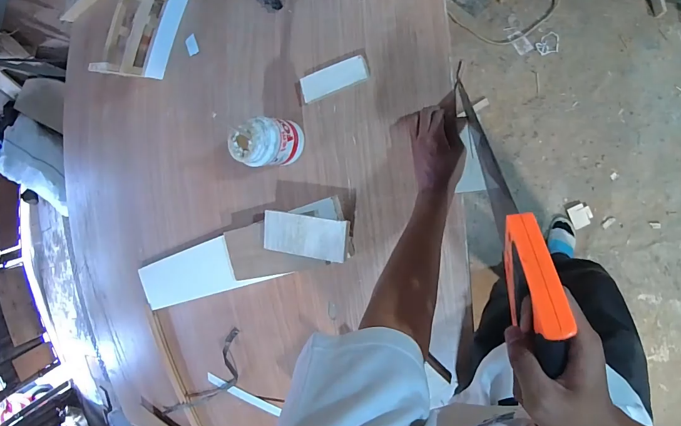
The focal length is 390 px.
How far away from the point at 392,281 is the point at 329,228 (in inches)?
10.09

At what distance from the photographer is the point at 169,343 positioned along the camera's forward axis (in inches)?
35.55

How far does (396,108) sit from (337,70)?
120mm

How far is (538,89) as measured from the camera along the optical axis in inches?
46.15

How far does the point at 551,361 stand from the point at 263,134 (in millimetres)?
488

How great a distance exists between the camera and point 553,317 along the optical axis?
20.5 cm

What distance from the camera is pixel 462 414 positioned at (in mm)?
313

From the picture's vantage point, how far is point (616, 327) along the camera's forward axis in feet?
1.78

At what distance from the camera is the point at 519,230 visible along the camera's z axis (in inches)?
10.66

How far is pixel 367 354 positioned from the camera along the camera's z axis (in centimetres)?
29.3

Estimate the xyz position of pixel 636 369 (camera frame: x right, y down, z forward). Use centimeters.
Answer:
(45.7, 25.1, 44.1)

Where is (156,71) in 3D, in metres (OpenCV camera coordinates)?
(-0.450, -0.328, 0.793)

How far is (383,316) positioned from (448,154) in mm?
280

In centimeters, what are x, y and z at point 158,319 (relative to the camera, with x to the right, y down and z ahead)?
(-49.2, 25.8, 90.3)

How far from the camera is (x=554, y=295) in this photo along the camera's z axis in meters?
0.22

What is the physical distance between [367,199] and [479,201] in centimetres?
76.0

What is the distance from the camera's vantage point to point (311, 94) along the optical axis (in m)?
0.64

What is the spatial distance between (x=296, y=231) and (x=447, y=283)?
266mm
